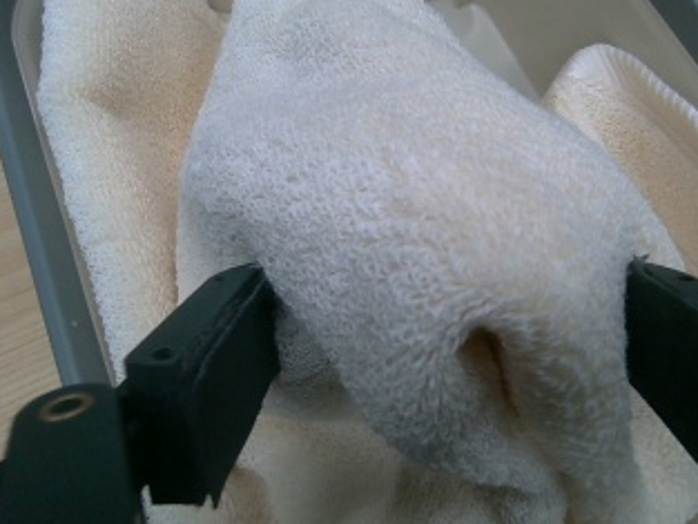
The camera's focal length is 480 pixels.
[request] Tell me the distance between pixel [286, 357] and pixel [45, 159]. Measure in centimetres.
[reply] 9.6 centimetres
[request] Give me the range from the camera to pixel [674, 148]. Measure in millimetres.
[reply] 140 millimetres
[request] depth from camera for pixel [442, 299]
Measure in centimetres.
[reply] 6.5 centimetres
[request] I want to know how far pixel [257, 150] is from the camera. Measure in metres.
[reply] 0.083 metres
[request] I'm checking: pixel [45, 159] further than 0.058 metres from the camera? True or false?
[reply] True
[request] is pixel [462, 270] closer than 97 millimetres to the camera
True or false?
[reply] True
